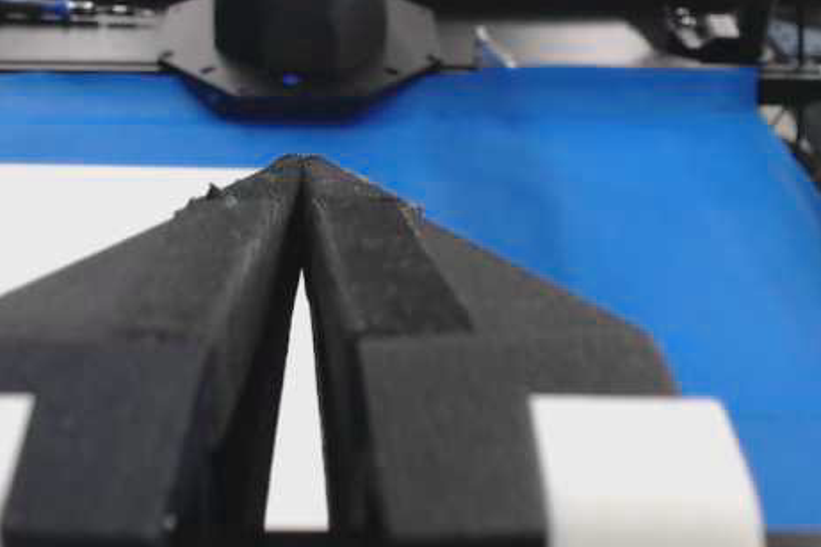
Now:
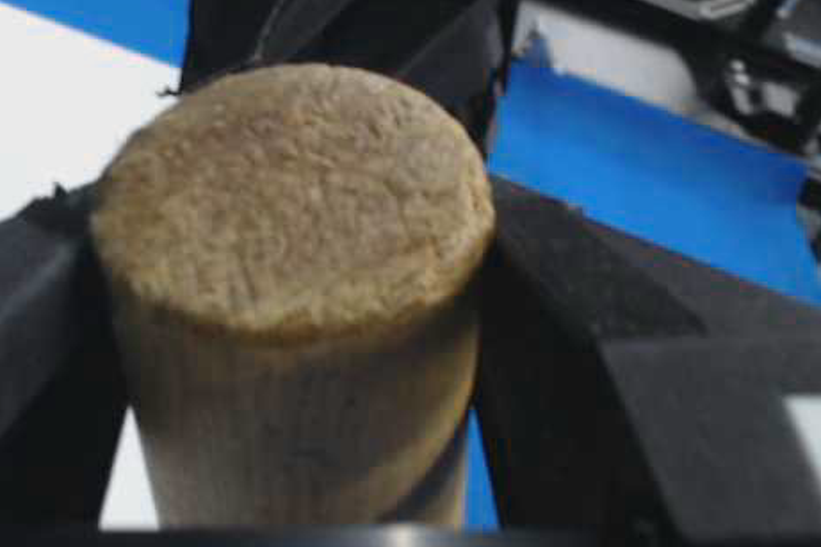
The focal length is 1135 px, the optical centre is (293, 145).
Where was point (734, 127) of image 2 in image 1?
[689, 62]
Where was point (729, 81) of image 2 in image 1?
[674, 26]
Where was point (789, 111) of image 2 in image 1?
[734, 32]
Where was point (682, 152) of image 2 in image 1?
[642, 96]
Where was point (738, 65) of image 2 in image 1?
[681, 11]
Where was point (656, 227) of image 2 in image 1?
[632, 163]
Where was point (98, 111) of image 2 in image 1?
[128, 220]
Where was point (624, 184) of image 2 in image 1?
[595, 138]
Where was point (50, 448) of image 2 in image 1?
on the gripper
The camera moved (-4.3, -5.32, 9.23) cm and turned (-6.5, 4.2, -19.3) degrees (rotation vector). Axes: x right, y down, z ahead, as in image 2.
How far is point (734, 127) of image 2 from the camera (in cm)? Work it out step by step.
Match in image 1: (689, 62)
Lens distortion: small
With the camera's turn undone = (689, 62) rotated by (6.5, -4.2, 19.3) degrees = (628, 58)
Parallax in x = 628 - 734 = -106 px
Pixels from centre = 628 - 293 = 335 px
Depth = (focal length * move right - pixels from centre * move ahead) / parallax = (1135 * (-4.3) - 335 * 9.23) / (-106) = (-4880.5 - 3092.05) / (-106) = -7972.55 / (-106) = 75.2 cm
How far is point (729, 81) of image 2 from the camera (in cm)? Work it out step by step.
Match in image 1: (674, 26)
Lens distortion: small
With the camera's turn undone = (674, 26) rotated by (6.5, -4.2, 19.3) degrees = (628, 19)
Parallax in x = 628 - 729 = -101 px
Pixels from centre = 628 - 293 = 335 px
Depth = (focal length * move right - pixels from centre * move ahead) / parallax = (1135 * (-4.3) - 335 * 9.23) / (-101) = (-4880.5 - 3092.05) / (-101) = -7972.55 / (-101) = 78.9 cm
